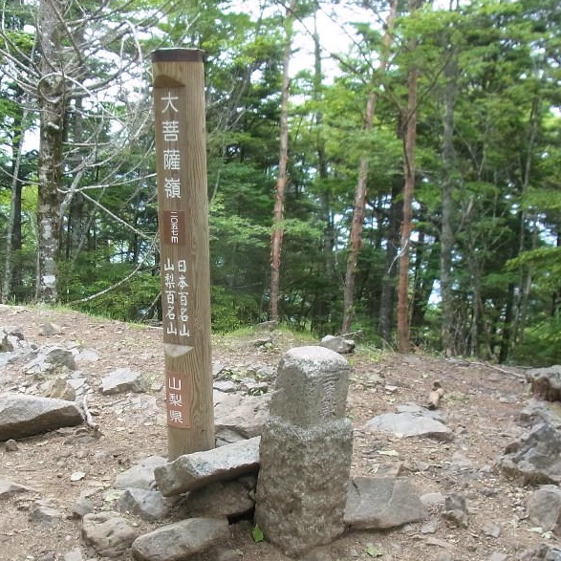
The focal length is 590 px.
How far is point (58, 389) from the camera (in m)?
4.809
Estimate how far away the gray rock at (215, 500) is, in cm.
322.7
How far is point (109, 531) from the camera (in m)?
3.189
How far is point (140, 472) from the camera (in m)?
3.734
